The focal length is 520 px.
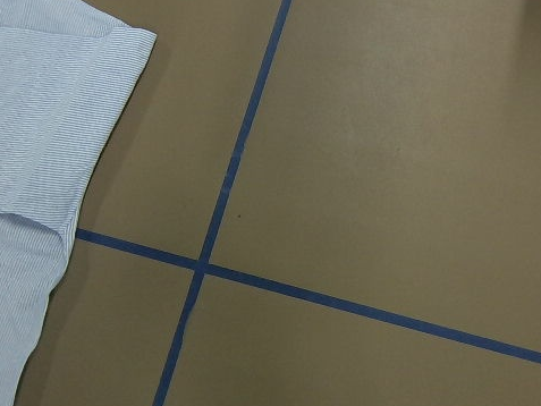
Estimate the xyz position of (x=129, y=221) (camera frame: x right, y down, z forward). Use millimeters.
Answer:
(-137, 18, 522)

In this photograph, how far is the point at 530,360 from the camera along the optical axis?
1.553ft

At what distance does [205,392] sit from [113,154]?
24.8cm

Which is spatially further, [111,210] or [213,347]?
[111,210]

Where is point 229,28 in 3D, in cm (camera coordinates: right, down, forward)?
(-4.3, -18.5, 56.0)

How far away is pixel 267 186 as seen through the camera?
522mm

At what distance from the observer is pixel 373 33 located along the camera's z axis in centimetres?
55.0

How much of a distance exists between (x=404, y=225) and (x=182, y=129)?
24.2 centimetres

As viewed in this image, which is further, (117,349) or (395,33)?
(395,33)

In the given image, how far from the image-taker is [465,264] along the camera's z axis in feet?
1.622

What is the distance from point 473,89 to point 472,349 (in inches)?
10.30

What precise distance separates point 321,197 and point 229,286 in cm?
12.4

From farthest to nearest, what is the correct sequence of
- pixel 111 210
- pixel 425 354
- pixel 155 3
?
1. pixel 155 3
2. pixel 111 210
3. pixel 425 354

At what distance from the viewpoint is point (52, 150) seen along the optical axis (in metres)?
0.531

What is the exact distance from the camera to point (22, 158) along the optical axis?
21.25 inches

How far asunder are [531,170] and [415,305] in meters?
0.181

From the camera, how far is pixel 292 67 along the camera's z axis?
547 millimetres

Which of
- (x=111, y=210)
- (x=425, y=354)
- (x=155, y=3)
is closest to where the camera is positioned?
(x=425, y=354)

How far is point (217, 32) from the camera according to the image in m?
0.560

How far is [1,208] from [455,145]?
44.9 cm

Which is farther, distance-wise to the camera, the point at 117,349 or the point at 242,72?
the point at 242,72

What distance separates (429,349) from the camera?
18.91 inches

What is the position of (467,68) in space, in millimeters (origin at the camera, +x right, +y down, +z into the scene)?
(206, -141, 536)
